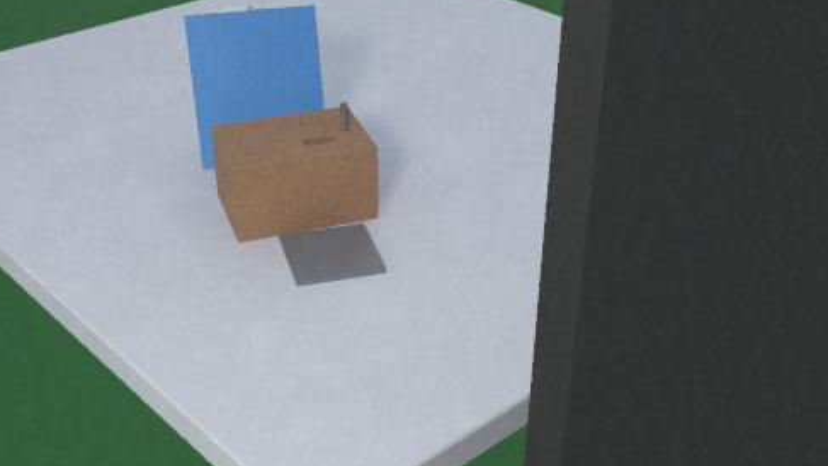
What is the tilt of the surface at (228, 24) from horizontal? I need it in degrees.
72
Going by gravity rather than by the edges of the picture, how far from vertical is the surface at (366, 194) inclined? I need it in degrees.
0
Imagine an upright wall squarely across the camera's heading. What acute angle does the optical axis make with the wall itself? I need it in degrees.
59
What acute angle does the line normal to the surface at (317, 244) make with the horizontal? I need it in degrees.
90
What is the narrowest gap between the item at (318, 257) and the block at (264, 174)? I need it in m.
0.007
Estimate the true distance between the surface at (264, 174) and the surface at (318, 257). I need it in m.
0.087
